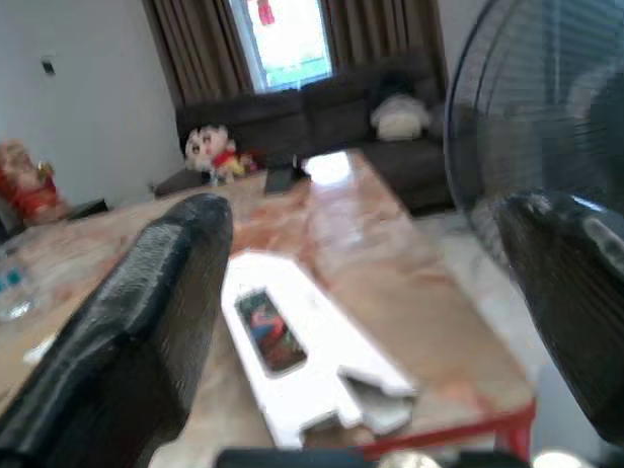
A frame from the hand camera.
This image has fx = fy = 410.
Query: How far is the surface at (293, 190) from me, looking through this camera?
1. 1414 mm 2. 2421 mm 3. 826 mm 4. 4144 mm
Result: 3.
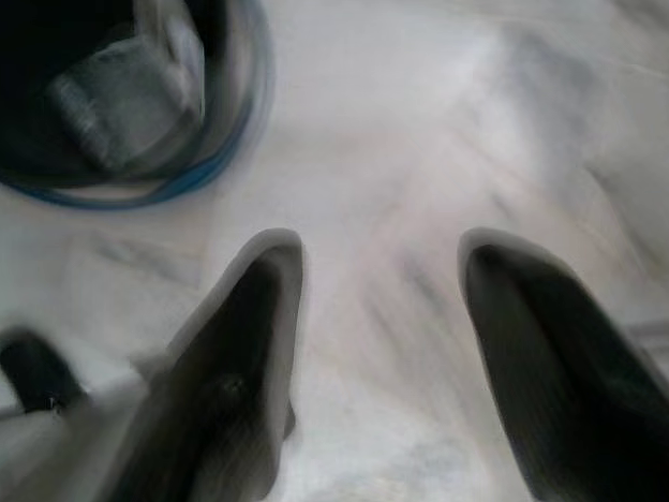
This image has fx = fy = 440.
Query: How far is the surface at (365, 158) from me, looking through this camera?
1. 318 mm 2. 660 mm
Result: 2.
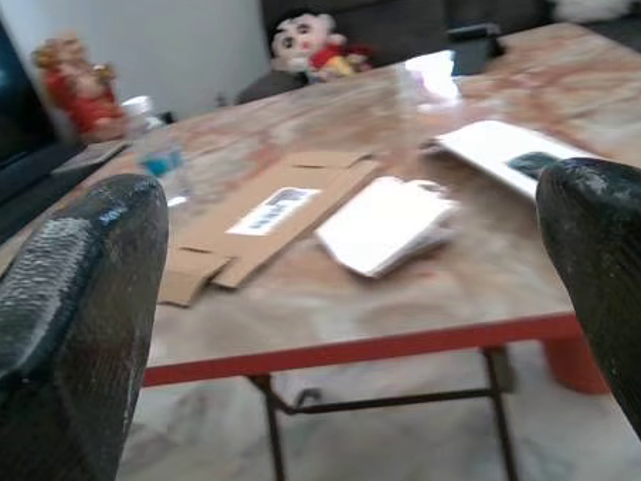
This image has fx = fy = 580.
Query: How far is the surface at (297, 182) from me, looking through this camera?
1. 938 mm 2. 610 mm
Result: 2.
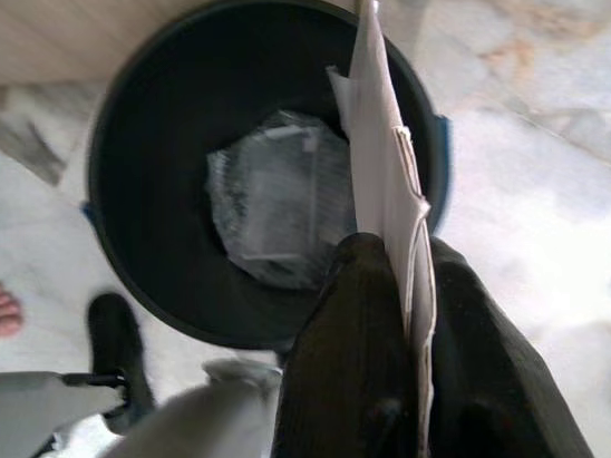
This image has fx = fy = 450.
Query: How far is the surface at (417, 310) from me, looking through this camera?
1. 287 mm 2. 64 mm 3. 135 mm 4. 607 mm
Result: 2.
